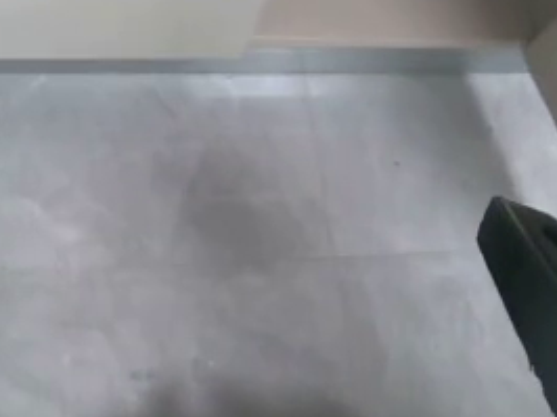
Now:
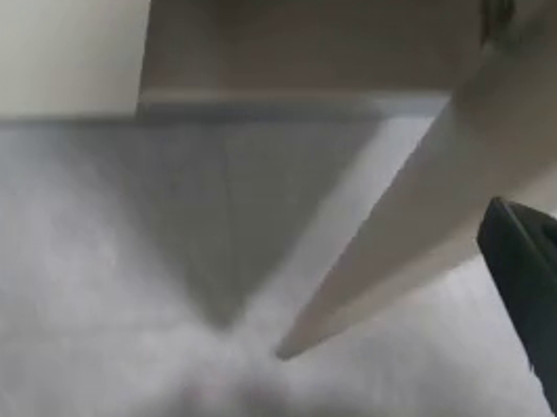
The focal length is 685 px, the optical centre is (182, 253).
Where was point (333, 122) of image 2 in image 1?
[409, 77]
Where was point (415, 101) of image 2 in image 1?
[493, 54]
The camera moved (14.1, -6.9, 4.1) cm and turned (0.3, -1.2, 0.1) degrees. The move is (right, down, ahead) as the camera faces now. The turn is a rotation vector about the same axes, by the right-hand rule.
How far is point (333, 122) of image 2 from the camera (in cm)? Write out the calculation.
Same point in image 1: (409, 77)
Lens distortion: small
Corrected for the turn = (409, 77) rotated by (-0.3, 1.2, -0.1) degrees = (424, 79)
Shift in x = 424 - 333 = 91 px
Pixels from centre = 424 - 182 = 242 px
Depth = (focal length · move right - pixels from centre · move ahead) / shift = (685 · 14.1 - 242 · 4.1) / 91 = (9658.5 - 992.2) / 91 = 8666.3 / 91 = 95.2 cm
